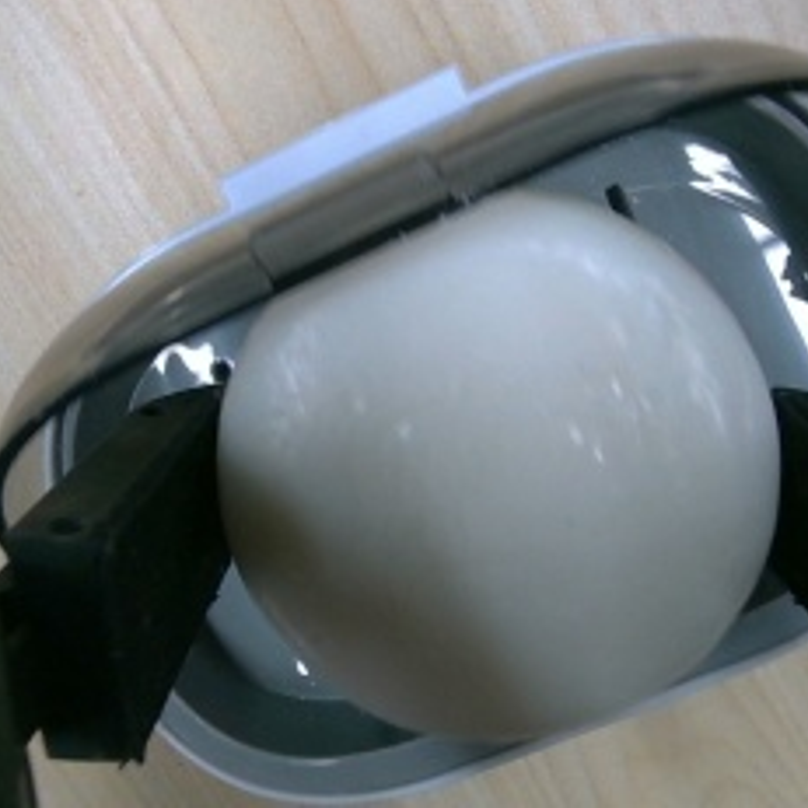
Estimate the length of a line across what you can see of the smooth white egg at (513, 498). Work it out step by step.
True size: about 5.0 cm
Edges: (399, 243), (608, 712)
Size in the image = sqrt((608 - 399)^2 + (712 - 243)^2) = 513 px
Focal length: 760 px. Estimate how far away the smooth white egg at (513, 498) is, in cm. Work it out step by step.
Distance = focal length * true size / size in the image = 760 * 5.0 / 513 = 7.4 cm
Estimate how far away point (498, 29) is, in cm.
13.6
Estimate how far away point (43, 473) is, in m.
0.097
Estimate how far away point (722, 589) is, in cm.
7.4
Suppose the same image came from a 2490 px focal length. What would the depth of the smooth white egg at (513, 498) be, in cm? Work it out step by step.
Distance = focal length * true size / size in the image = 2490 * 5.0 / 513 = 24.3 cm
